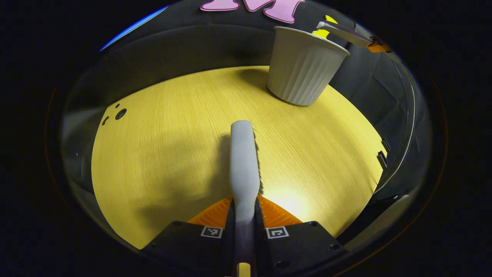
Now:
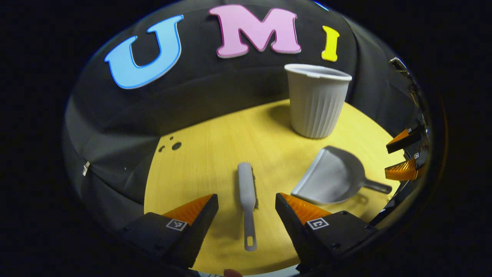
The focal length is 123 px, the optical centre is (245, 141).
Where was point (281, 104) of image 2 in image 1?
[256, 68]
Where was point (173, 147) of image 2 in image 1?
[116, 117]
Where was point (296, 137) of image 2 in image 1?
[274, 101]
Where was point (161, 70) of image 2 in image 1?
out of view
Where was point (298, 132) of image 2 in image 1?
[277, 96]
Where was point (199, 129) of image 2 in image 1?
[151, 91]
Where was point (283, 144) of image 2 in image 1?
[258, 108]
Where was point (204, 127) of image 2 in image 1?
[157, 89]
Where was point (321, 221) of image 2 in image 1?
on the gripper
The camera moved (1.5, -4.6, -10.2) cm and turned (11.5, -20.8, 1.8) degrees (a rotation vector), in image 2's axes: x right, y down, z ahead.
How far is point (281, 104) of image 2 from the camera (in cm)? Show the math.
In image 1: (256, 68)
Lens distortion: too large to triangulate
Estimated depth: about 55.7 cm
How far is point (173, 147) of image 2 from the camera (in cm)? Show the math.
In image 1: (116, 117)
Lens distortion: too large to triangulate
Estimated depth: about 45.0 cm
